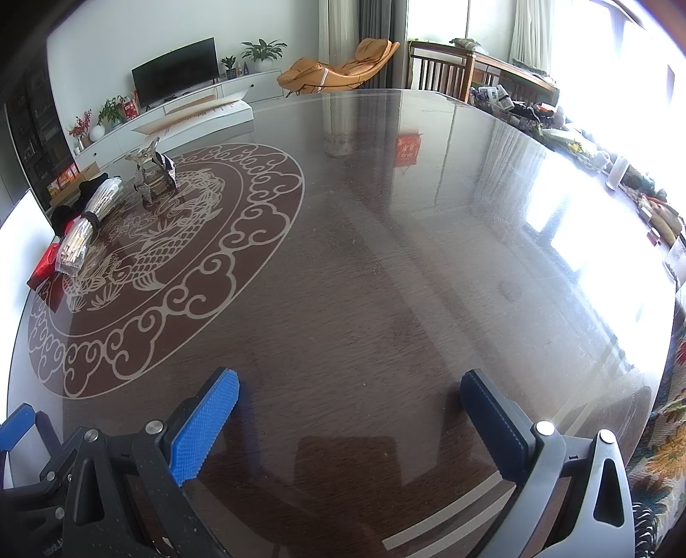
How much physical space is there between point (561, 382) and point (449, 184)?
18.9 centimetres

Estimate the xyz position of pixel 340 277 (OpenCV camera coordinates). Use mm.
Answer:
(-4, -10, 150)

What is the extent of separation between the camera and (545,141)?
437mm

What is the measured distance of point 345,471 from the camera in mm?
92

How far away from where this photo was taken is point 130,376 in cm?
10.9

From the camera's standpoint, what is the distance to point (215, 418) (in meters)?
0.086

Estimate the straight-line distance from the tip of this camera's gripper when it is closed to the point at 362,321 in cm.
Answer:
2.5

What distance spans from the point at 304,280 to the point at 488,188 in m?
0.202

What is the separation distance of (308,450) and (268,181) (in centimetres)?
21.2

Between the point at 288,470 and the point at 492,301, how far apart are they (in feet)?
0.461

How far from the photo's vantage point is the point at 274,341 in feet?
0.416

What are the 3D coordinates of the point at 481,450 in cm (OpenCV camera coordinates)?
(6.1, 7.0, 9.3)

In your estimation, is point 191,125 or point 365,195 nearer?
point 365,195

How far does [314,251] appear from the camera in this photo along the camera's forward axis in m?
0.162

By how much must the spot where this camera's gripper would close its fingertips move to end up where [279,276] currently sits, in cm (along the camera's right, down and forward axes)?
(-4.1, -4.8, 2.2)

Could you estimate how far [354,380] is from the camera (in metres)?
0.116

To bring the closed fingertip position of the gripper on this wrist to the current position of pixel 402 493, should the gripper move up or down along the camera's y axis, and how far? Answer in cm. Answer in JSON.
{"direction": "down", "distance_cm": 4.5}

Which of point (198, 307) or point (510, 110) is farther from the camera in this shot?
point (510, 110)

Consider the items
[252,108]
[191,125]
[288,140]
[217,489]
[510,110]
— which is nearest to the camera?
[217,489]

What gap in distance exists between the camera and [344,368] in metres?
0.119

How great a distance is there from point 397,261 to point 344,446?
4.26 inches

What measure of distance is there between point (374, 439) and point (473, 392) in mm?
46

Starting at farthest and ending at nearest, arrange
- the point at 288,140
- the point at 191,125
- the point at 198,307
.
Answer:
the point at 191,125 > the point at 288,140 > the point at 198,307

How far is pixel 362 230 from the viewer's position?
0.570 ft

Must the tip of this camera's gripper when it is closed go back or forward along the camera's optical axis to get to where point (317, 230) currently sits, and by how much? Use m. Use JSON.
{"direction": "forward", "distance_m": 0.045}

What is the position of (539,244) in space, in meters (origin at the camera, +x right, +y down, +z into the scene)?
(0.159, -0.043, 0.173)

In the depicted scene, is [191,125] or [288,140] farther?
[191,125]
